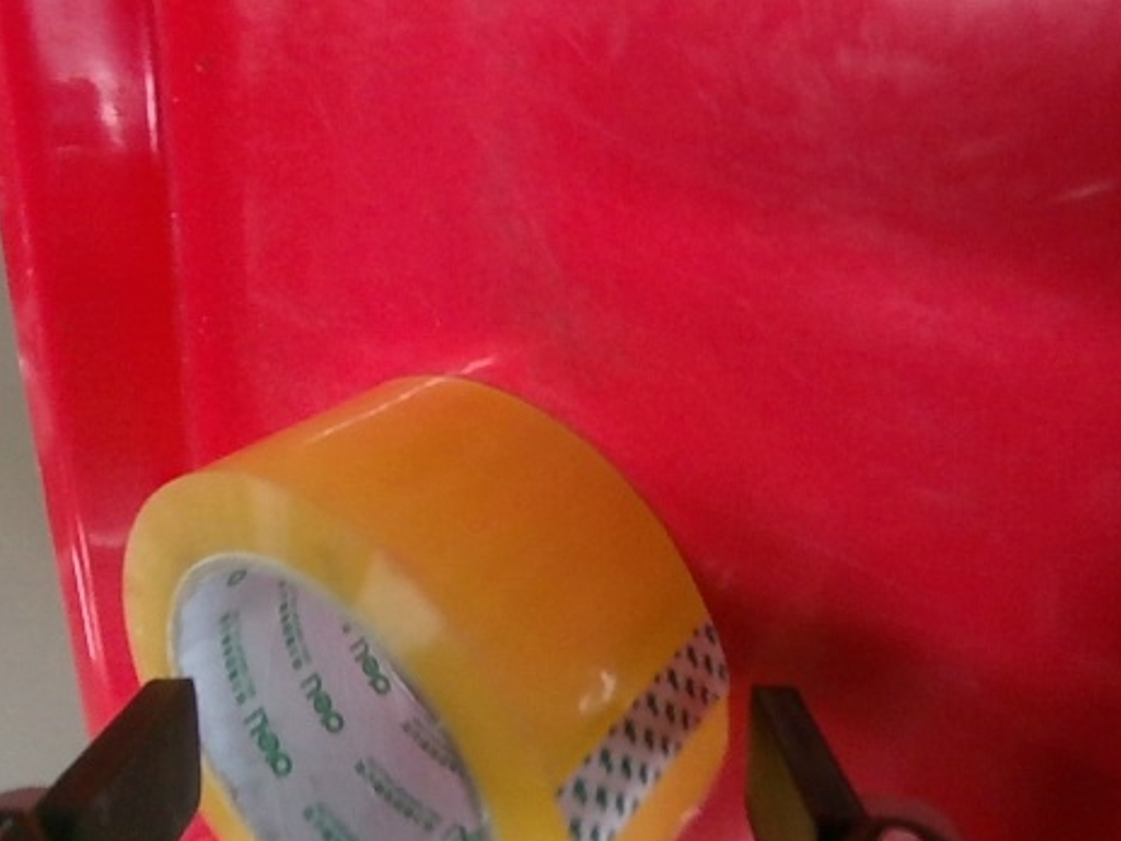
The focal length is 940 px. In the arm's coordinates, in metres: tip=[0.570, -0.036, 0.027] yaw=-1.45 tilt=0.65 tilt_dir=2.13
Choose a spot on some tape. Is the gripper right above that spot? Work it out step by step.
Tape: at (438, 629)
Going straight down, the gripper lands at: (567, 626)
Error right in the image ≈ 0.008 m, ignoring height (the point only appears left of the landing spot because of the viewpoint)
Error up in the image ≈ 0.031 m
Image right, in the arm's axes = (cos(yaw), sin(yaw)) = (cos(-1.45), sin(-1.45)) = (0.121, -0.993)
Image up, in the arm's axes = (-sin(yaw), cos(yaw)) = (0.993, 0.121)
Move = error right × image right + error up × image up = 0.008 × (0.121, -0.993) + 0.031 × (0.993, 0.121) = (0.032, -0.004) m
New position = tip + move = (0.570, -0.036) + (0.032, -0.004) = (0.602, -0.040) m
Length of the move = √(0.032² + (-0.004)²) = 0.032 m
Lined up (within 0.02 m)? 0.032 ≥ 0.02, so no
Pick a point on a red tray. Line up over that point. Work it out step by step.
Red tray: at (832, 138)
Going straight down, the gripper lands at: (567, 626)
Error right in the image ≈ 0.043 m
Error up in the image ≈ 0.098 m
Image right, in the arm's axes = (cos(yaw), sin(yaw)) = (cos(-1.45), sin(-1.45)) = (0.121, -0.993)
Image up, in the arm's axes = (-sin(yaw), cos(yaw)) = (0.993, 0.121)
Move = error right × image right + error up × image up = 0.043 × (0.121, -0.993) + 0.098 × (0.993, 0.121) = (0.103, -0.031) m
New position = tip + move = (0.570, -0.036) + (0.103, -0.031) = (0.673, -0.067) m
Length of the move = √(0.103² + (-0.031)²) = 0.108 m
Lined up before the move (within 0.02 m)? 0.108 ≥ 0.02, so no
